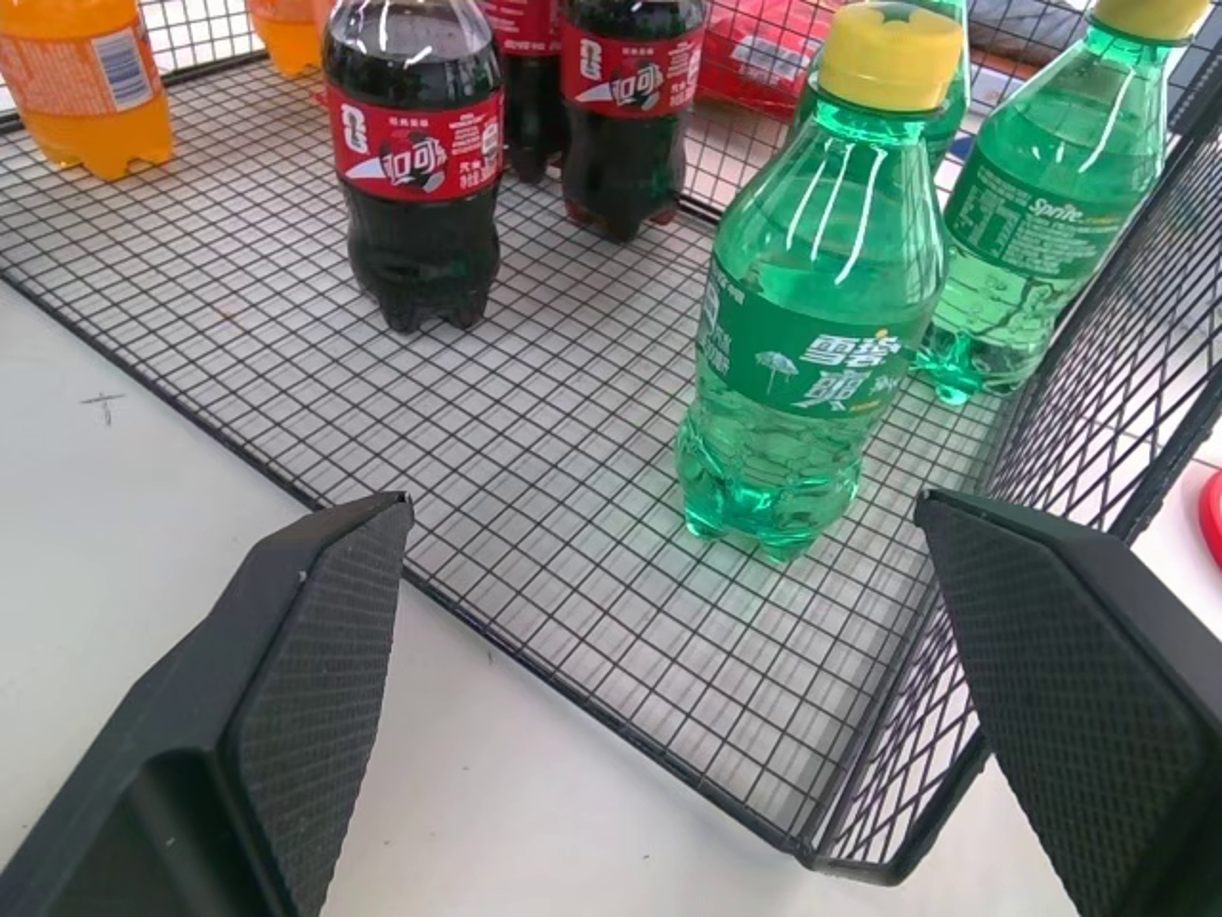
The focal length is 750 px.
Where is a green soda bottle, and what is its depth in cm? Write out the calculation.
Pixel: (820, 308)
Edges: (715, 239), (933, 312)
Size in the image = √((933 - 715)² + (312 - 239)²) = 230 px
Physical size ≈ 6.1 cm
Distance from the camera = focal length · physical size / size in the image = 750 · 6.1 / 230 = 19.9 cm
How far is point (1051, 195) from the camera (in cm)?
26.1
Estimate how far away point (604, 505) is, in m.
0.28
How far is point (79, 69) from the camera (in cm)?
32.9
